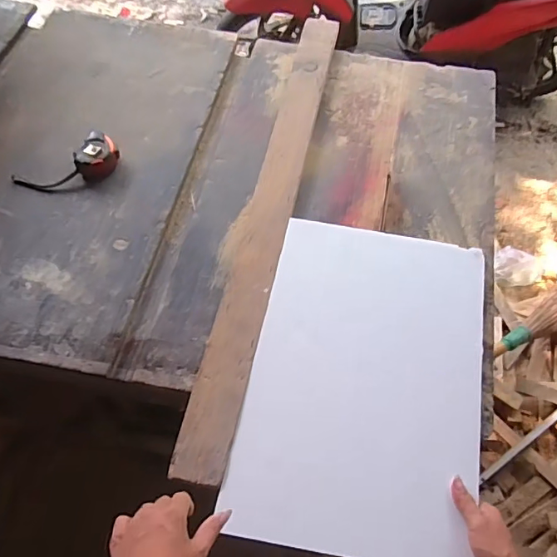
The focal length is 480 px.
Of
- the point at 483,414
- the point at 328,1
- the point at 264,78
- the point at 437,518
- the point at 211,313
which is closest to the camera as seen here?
the point at 437,518

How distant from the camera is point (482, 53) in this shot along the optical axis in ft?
6.875

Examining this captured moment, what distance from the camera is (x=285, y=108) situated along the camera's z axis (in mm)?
969

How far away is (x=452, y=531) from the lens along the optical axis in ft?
1.922

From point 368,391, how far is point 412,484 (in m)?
0.140

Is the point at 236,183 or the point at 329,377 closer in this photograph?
the point at 329,377

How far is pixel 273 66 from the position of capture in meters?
1.076

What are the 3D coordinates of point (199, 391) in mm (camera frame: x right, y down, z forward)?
(-110, 162, 688)

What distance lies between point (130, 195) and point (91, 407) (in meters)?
0.538

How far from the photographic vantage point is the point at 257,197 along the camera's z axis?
86.2 centimetres

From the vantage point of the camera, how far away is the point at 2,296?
0.801 m

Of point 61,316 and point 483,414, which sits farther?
point 61,316

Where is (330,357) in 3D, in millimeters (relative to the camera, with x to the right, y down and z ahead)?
(80, 121, 718)

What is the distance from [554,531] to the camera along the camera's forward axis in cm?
128.5

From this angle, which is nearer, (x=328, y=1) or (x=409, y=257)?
(x=409, y=257)

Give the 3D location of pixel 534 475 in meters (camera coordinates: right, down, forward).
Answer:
(0.785, 0.604, 1.375)

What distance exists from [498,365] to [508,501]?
43.1 cm

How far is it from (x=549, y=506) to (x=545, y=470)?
10.9cm

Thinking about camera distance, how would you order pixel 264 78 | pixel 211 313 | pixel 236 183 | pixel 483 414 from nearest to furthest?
pixel 483 414
pixel 211 313
pixel 236 183
pixel 264 78

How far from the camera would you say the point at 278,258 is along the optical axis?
31.14 inches

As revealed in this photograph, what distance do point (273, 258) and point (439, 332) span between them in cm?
28.8

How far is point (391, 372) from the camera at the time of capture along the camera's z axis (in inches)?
27.52

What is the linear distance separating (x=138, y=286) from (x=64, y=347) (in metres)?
0.142
